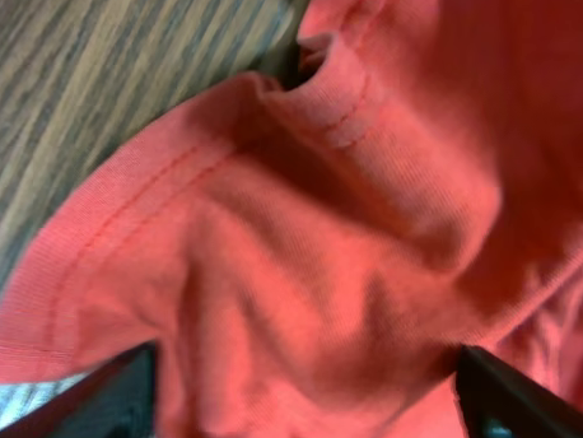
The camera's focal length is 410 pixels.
the red cloth @ (418, 206) sideways correction:
0.024 m to the right
the red cloth @ (418, 206) vertical alignment error from the tool axis, hand camera:
0.033 m up
gripper advance needed to reach the red cloth @ (418, 206):
0.014 m
